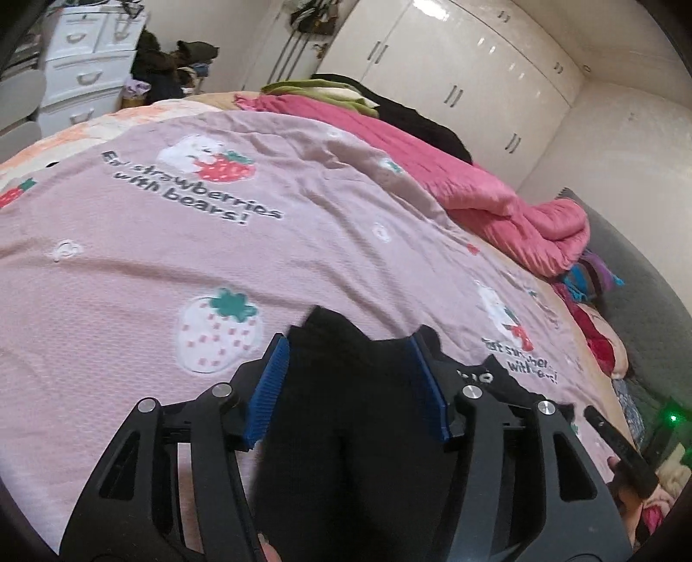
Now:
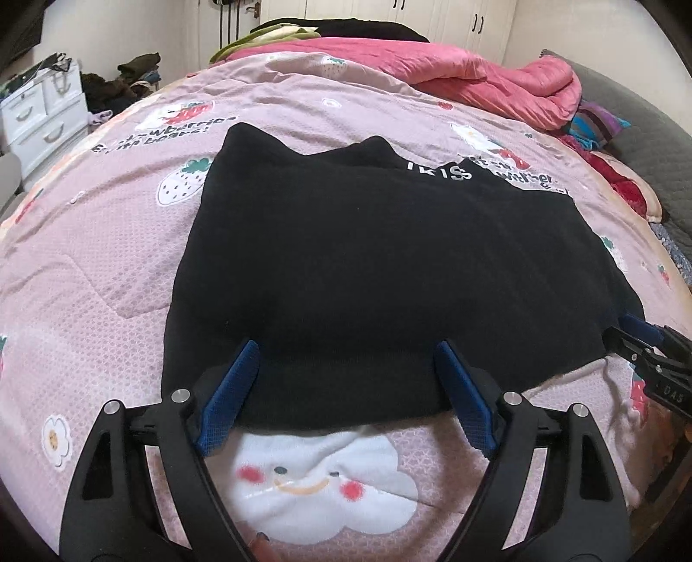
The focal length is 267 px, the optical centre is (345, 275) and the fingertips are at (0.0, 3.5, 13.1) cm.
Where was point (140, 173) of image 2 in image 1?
[153, 273]
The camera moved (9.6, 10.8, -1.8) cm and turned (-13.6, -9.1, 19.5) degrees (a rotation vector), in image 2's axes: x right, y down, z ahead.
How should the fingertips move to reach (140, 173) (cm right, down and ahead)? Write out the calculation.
In image 1: (153, 273)
Lens distortion: too large to triangulate
Depth by eye ≈ 20.3 cm
Right of the camera ≈ -21.5 cm
Down from the camera ≈ -10.8 cm
Offset = (right, down, depth) − fingertips = (-21.5, -10.8, 20.3) − (0.0, 3.5, 13.1) = (-21.5, -14.3, 7.2) cm
Would closing now pinch that exact spot? no
